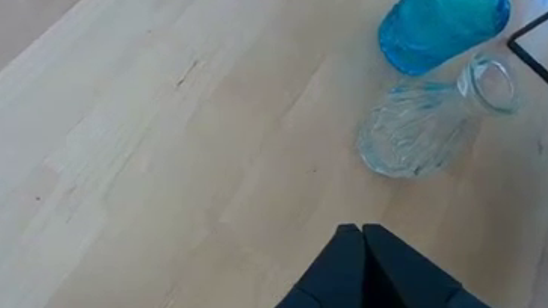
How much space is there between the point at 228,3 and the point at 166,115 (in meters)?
0.094

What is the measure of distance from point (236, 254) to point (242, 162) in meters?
0.057

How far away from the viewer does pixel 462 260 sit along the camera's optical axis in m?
0.346

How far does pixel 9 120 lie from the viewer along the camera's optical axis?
0.866ft

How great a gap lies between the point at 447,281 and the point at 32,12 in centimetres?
28.4

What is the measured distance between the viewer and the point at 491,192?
0.377m

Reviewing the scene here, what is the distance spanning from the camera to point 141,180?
279 millimetres

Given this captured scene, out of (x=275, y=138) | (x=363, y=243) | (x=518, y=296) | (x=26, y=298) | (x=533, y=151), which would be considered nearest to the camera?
(x=363, y=243)

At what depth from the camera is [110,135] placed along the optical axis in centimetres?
28.0

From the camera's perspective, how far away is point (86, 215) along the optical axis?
0.264 metres

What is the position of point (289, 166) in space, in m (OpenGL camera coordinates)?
(0.010, -0.008, -0.316)

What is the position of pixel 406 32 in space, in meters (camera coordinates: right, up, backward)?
(0.097, 0.088, -0.349)

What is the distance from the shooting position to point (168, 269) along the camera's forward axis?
27.0cm

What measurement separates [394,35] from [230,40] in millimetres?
123

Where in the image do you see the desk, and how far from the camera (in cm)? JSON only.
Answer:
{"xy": [52, 109], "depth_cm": 27.3}

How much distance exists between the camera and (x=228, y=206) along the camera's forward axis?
29.4cm

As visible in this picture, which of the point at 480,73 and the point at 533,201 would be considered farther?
the point at 533,201

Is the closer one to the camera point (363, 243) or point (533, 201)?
point (363, 243)
